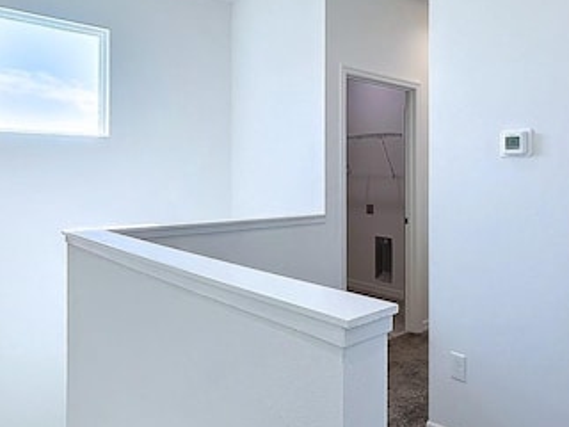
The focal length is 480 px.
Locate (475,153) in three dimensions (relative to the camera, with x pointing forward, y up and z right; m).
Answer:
(2.06, 0.28, 0.89)

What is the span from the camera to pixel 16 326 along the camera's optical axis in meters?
3.49

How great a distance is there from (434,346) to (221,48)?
3.10 metres

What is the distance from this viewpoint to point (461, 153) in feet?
6.97

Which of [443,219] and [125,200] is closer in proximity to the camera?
[443,219]

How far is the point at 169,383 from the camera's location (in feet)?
4.82

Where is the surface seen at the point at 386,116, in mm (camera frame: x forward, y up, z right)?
(4969, 1065, 1141)

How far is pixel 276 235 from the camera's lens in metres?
2.95

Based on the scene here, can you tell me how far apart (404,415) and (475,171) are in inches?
55.3

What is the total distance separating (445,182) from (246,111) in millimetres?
2307

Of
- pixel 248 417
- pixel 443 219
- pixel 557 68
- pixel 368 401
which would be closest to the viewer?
pixel 368 401

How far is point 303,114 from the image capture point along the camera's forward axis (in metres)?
3.49

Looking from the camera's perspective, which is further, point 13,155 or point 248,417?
point 13,155

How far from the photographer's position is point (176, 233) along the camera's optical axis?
253cm

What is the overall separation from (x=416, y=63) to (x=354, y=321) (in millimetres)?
3462

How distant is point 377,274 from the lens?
5.08m

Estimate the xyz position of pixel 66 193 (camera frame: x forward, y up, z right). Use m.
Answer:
(3.63, 0.17, -1.45)

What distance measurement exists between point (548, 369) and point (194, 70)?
342cm

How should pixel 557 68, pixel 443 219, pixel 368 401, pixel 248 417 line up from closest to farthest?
pixel 368 401
pixel 248 417
pixel 557 68
pixel 443 219

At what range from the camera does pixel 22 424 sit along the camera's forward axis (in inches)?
141

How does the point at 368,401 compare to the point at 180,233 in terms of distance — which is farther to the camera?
the point at 180,233

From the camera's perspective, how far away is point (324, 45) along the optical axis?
3.26m

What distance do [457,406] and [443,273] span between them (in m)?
0.62
